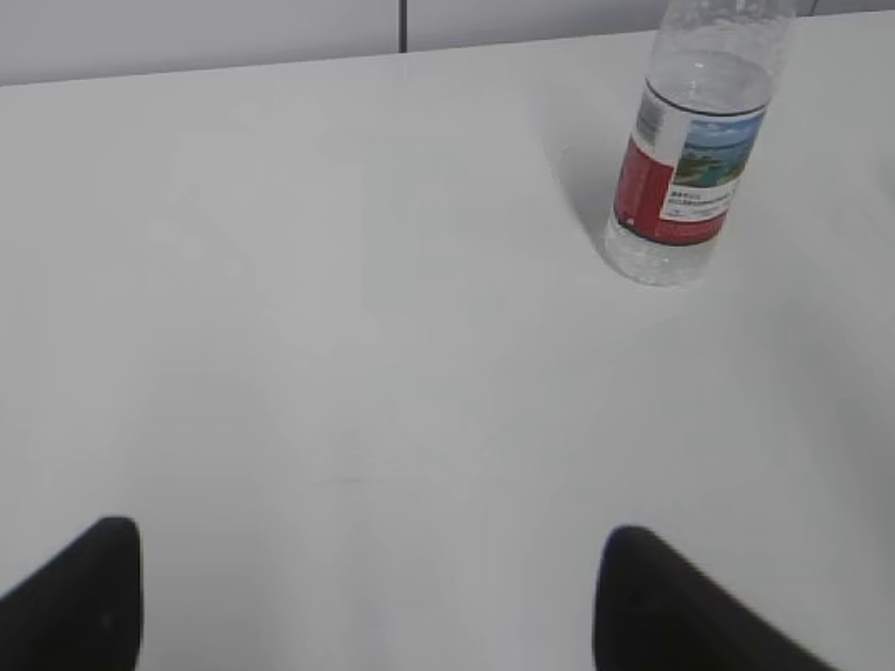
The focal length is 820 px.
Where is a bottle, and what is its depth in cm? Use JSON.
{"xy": [690, 147], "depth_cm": 41.9}
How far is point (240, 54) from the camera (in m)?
0.704
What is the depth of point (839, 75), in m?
0.647
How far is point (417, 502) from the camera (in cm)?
39.8
